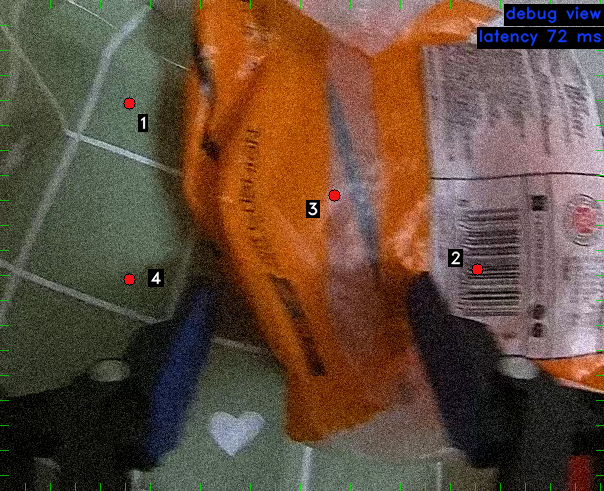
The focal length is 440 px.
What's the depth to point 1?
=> 14.2 cm.
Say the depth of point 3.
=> 12.9 cm.
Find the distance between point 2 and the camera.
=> 12.3 cm.
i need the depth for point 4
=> 12.4 cm.
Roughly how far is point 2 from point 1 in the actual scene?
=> 12.8 cm.
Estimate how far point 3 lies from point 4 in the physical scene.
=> 6.6 cm.
